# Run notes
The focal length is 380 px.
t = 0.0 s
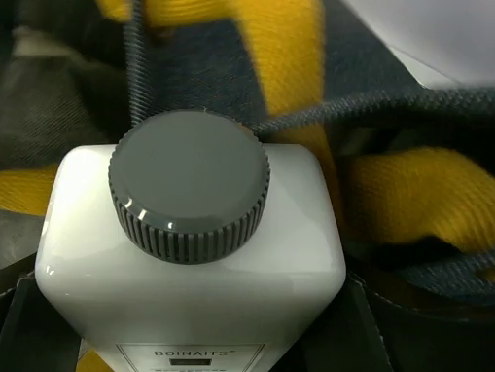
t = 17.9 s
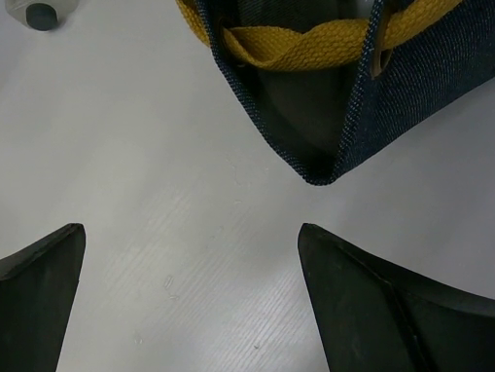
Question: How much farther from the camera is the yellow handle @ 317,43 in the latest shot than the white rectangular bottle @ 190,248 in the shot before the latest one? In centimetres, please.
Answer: 5.8 cm

